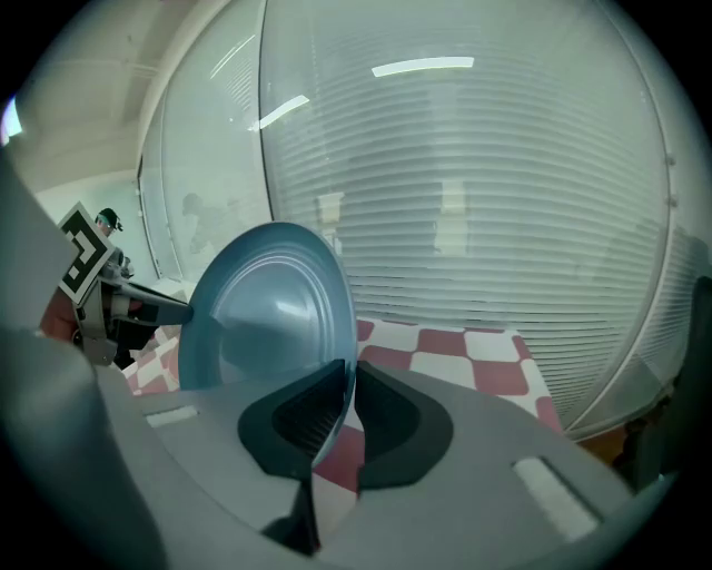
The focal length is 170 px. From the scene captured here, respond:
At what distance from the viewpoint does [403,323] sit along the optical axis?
33.2 cm

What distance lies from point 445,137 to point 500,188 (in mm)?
122

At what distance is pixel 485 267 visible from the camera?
26.1cm

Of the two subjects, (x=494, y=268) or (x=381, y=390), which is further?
(x=494, y=268)

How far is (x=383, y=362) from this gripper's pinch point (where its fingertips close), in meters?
0.162

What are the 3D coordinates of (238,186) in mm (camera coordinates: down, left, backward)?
(-277, 337, -389)

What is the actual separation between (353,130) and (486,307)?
1.399 ft

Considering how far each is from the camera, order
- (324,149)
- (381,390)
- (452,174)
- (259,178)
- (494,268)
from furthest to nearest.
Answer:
(259,178), (324,149), (494,268), (452,174), (381,390)

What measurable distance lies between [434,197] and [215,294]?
359mm

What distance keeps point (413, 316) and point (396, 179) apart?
276 millimetres

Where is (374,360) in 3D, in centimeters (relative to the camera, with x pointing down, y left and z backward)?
(12.2, -2.9, -25.1)

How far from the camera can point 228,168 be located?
1.236 ft

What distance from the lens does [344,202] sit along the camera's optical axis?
317 millimetres

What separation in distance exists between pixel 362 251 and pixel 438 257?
0.499ft

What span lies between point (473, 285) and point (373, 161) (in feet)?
0.965

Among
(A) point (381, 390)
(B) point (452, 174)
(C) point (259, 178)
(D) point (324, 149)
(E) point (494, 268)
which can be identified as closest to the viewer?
(A) point (381, 390)

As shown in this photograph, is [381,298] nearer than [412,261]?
No

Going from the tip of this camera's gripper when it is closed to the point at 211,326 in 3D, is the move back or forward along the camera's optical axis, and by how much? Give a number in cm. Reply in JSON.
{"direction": "forward", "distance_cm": 5.7}

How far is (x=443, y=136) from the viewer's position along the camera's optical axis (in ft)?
0.673

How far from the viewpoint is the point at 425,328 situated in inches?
12.00

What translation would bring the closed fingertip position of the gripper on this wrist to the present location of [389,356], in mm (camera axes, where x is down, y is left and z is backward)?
(66, -61, -147)

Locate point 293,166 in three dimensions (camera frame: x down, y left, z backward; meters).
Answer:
(-0.260, 0.140, -0.321)

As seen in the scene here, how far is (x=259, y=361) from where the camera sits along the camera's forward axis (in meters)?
0.139

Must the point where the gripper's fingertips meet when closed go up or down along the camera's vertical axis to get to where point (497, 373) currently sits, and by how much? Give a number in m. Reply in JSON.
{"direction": "down", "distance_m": 0.076}

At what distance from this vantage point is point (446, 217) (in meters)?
0.258

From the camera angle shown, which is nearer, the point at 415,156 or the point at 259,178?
the point at 415,156

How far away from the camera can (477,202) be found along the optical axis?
22.7 cm
